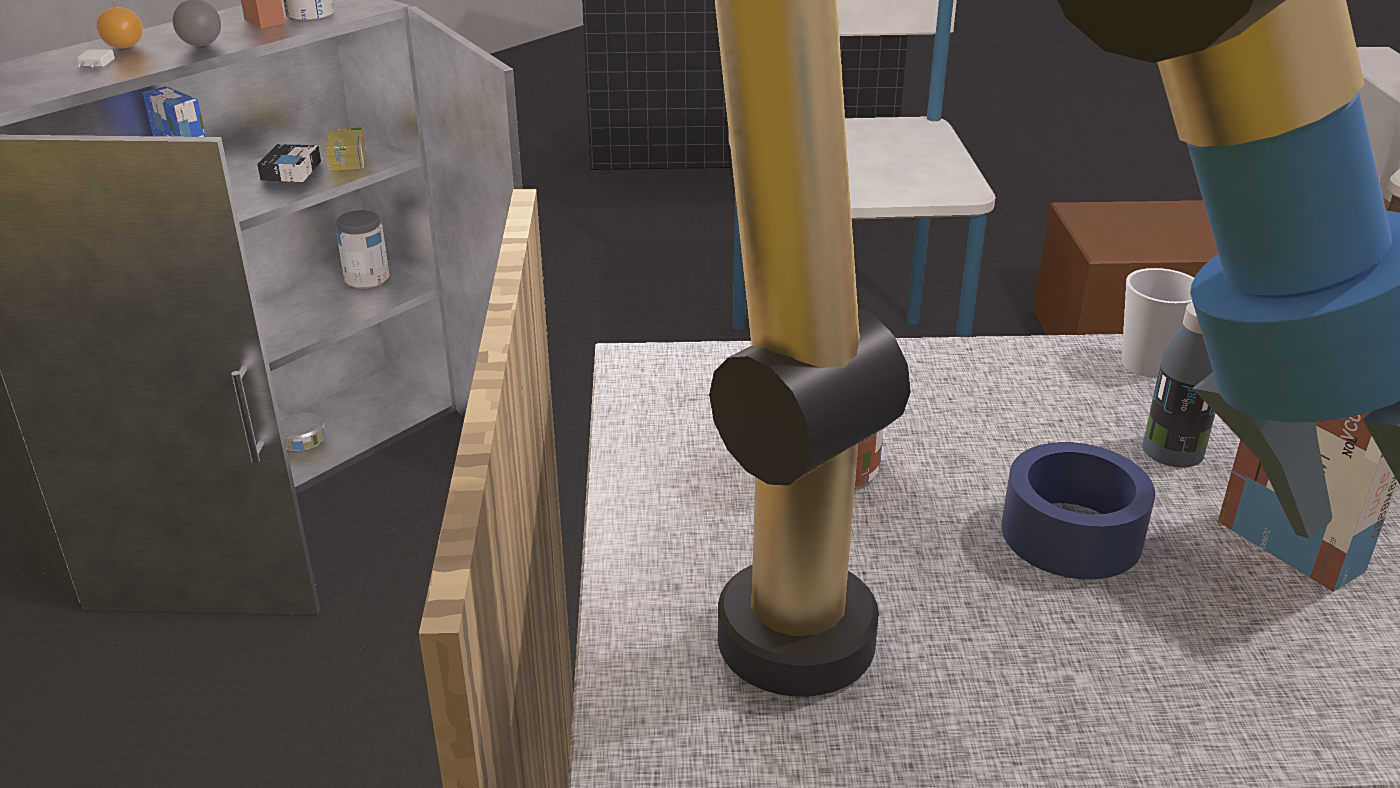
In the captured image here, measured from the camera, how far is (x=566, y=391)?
2.550 metres

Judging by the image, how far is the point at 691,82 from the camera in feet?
11.087

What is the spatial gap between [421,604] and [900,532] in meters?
1.240

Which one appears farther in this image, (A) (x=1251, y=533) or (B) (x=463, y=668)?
(A) (x=1251, y=533)

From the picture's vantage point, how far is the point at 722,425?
75.0 centimetres

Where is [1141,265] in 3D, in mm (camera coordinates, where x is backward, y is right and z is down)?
(-2460, 847, -247)

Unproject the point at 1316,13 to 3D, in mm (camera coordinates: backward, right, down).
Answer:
(-411, 198, -122)

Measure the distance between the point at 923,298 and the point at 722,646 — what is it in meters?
2.138

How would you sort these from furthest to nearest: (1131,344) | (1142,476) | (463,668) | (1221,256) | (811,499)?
(1131,344) → (1142,476) → (811,499) → (463,668) → (1221,256)

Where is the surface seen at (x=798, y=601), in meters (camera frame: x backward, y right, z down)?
(-0.795, 0.061, 0.129)

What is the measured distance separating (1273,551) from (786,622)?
1.256ft

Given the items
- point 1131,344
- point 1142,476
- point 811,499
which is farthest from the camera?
point 1131,344

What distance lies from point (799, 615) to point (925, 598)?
13.2 centimetres

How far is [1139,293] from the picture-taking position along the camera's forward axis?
3.618ft

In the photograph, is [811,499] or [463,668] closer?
[463,668]

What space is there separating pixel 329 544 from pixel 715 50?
5.834 ft

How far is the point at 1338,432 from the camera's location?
0.856m

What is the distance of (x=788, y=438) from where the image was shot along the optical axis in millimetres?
710

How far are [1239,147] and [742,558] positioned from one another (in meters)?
0.555

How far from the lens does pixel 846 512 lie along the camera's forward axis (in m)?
0.773

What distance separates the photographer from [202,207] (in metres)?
1.628

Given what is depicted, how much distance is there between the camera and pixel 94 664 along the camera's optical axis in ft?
6.265

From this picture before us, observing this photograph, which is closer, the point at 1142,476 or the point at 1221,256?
the point at 1221,256
